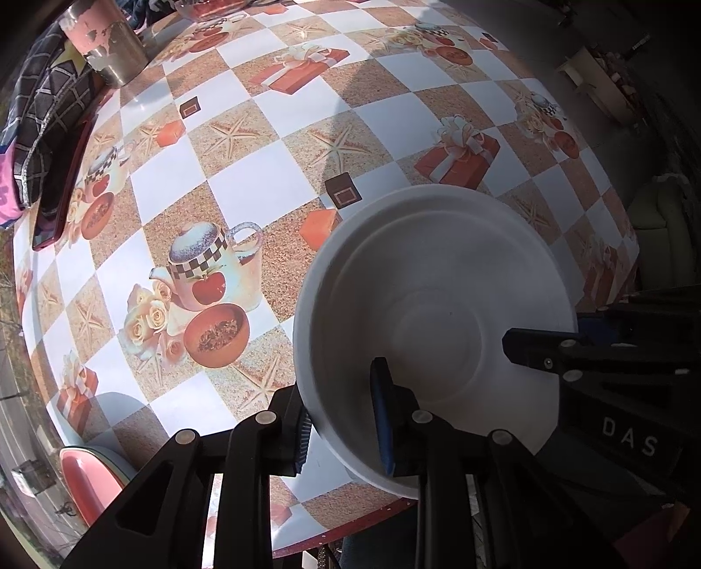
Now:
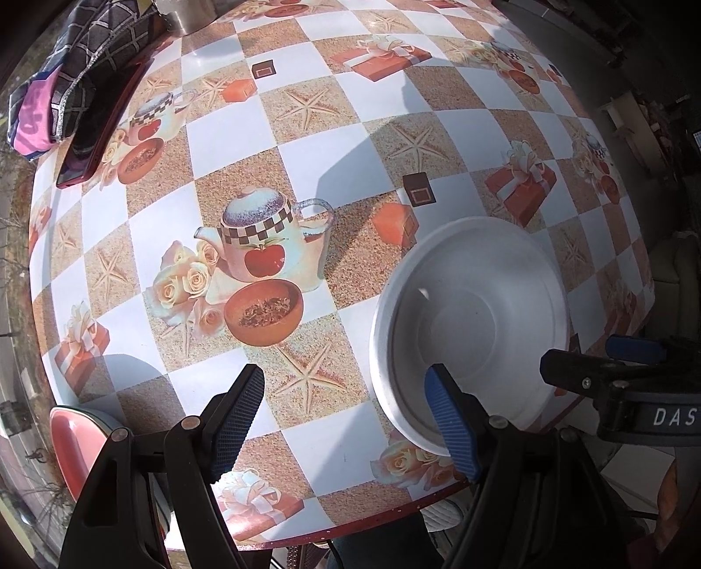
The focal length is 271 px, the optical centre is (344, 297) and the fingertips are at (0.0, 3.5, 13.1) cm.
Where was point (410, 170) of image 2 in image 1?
[331, 174]
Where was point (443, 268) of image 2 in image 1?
[371, 262]
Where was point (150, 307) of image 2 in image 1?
[124, 346]
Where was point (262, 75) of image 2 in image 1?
[188, 114]
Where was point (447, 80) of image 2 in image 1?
[366, 74]
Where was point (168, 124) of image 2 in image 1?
[115, 178]
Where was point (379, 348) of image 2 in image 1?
[300, 353]
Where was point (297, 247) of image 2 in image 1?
[235, 271]
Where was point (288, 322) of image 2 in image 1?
[238, 341]
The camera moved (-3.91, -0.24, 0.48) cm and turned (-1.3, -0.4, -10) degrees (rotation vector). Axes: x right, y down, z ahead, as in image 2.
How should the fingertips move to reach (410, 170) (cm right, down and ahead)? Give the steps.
Match in image 1: (331, 174)
Lens distortion: too large to triangulate
Depth ~ 17.6 cm
Right of the camera ~ 4.8 cm
Down from the camera ~ -9.2 cm
Offset = (right, down, depth) - fingertips = (4.8, -9.2, 17.6) - (0.0, 3.5, 13.1) = (4.8, -12.7, 4.5) cm
Would closing now pinch that exact spot? no
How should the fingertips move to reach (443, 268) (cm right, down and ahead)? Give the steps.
Match in image 1: (371, 262)
Lens distortion: too large to triangulate
Depth ~ 15.8 cm
Right of the camera ~ 6.1 cm
Down from the camera ~ -1.8 cm
Offset = (right, down, depth) - fingertips = (6.1, -1.8, 15.8) - (0.0, 3.5, 13.1) = (6.1, -5.3, 2.7) cm
Would closing now pinch that exact spot? no
